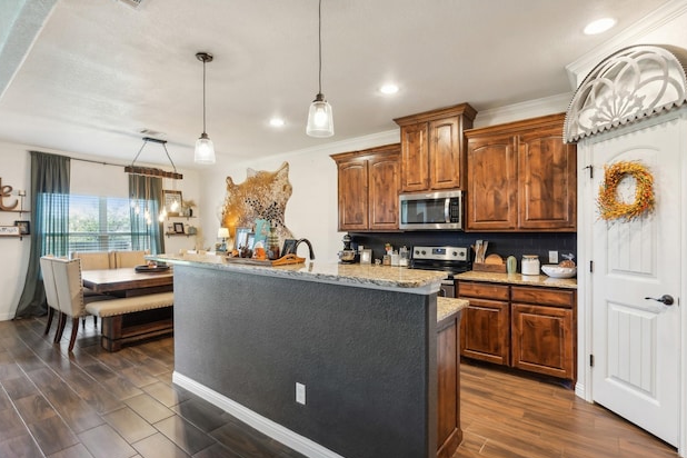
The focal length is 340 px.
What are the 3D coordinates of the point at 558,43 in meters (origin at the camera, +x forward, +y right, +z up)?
(2.36, 1.50, 1.29)

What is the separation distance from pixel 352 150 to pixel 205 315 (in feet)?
10.1

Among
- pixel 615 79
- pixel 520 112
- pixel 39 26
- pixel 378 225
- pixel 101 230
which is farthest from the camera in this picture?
pixel 101 230

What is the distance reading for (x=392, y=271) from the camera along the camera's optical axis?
1.82m

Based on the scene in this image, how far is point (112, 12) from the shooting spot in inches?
79.2

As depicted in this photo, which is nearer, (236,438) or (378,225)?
(236,438)

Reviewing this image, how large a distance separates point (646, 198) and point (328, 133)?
2.03 m

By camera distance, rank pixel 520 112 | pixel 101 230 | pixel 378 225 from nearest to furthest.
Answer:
pixel 520 112
pixel 378 225
pixel 101 230

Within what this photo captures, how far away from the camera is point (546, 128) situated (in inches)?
120

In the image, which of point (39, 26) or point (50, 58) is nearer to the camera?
point (39, 26)

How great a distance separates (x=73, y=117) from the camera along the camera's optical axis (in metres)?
3.85

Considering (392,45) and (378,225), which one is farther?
(378,225)

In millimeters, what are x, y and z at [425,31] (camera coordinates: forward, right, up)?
(2205, 530, 1280)

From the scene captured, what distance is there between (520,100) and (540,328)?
7.25 ft

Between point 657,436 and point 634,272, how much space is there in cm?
100

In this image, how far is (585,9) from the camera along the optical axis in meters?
1.99

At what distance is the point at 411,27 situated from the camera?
216cm

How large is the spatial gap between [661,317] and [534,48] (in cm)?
196

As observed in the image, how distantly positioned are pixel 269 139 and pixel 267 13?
290 centimetres

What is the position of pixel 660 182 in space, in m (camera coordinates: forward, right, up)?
(2.09, 1.96, 0.29)

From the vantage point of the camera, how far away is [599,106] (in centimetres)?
245

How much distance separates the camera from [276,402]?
218 cm

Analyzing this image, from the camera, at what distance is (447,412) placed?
192 cm
